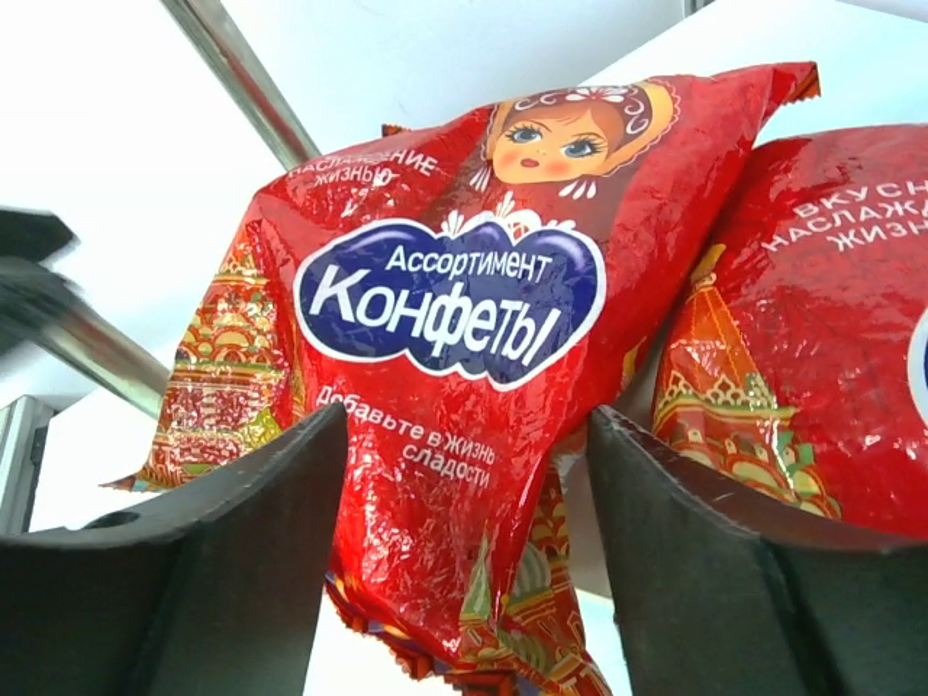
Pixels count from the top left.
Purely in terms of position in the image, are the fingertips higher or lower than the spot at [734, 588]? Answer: higher
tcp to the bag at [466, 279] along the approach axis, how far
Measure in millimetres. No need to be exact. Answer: 52
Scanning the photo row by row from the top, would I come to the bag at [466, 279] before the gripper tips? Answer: yes
